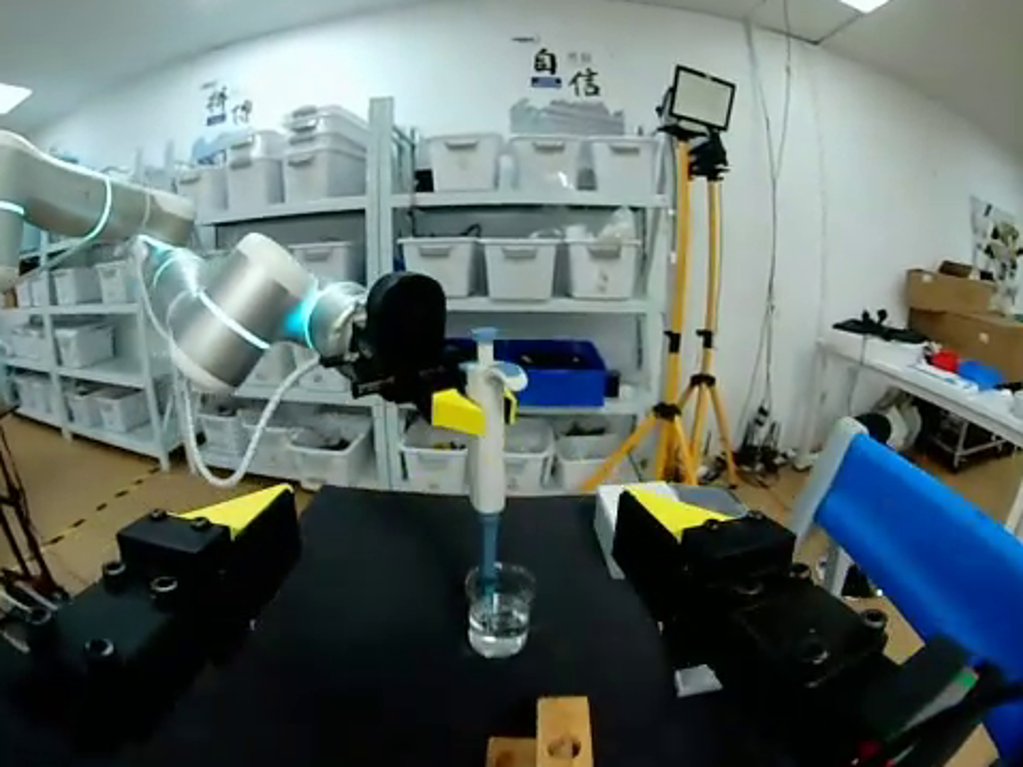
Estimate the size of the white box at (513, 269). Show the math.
Real size ≈ 25.6 cm
Edge pixels: (486, 268), (555, 271)
Apparent size = √((555 − 486)² + (271 − 268)²) = 69 px
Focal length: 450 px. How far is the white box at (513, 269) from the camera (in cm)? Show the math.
Depth = focal length × real size / apparent size = 450 × 25.6 / 69 = 167.0 cm
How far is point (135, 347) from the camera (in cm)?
261.3
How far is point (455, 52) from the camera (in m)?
2.09
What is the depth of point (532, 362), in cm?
204.3
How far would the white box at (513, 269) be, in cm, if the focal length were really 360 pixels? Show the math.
Depth = focal length × real size / apparent size = 360 × 25.6 / 69 = 133.6 cm
